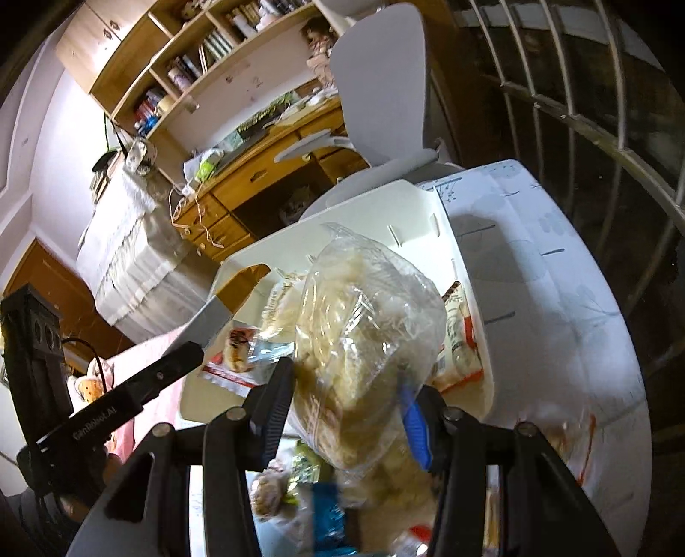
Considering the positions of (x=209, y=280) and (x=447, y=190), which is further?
(x=209, y=280)

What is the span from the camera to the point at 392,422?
3.72 inches

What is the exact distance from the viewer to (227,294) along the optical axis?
18.3cm

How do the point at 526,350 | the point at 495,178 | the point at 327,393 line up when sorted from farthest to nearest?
the point at 495,178 > the point at 526,350 > the point at 327,393

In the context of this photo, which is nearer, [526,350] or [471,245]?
[526,350]

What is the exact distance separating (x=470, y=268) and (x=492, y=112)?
0.590m

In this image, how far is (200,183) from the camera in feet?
3.839

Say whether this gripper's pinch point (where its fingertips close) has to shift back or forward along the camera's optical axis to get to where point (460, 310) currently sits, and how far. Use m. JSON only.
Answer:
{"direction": "forward", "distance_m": 0.061}

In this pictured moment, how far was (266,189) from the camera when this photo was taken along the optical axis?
41.85 inches

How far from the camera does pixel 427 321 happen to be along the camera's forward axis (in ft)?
0.305

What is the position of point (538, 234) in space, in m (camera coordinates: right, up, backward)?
(0.228, 0.070, -0.236)

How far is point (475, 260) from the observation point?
265 millimetres

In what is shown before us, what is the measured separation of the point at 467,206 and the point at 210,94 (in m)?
1.568

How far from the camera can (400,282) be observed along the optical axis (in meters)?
0.099

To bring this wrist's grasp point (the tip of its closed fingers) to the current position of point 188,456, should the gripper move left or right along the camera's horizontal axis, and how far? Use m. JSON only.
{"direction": "left", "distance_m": 0.051}

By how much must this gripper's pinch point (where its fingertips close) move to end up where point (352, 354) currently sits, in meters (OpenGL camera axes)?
(0.002, 0.015, 0.037)

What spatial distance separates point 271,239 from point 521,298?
309 millimetres

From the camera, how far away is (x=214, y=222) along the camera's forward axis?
116.1 centimetres

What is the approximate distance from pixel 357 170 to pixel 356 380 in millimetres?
1058

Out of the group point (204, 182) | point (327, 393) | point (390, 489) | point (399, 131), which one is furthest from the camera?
point (204, 182)

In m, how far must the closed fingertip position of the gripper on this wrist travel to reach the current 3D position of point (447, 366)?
0.097

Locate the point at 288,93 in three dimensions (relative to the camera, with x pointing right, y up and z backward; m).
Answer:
(-0.299, 1.097, -1.095)

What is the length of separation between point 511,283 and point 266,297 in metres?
0.344

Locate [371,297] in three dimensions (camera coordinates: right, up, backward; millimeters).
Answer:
(11, -1, -96)

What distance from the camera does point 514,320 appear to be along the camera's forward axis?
0.688ft

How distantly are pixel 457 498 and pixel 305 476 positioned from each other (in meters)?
0.218

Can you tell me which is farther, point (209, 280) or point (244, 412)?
point (209, 280)
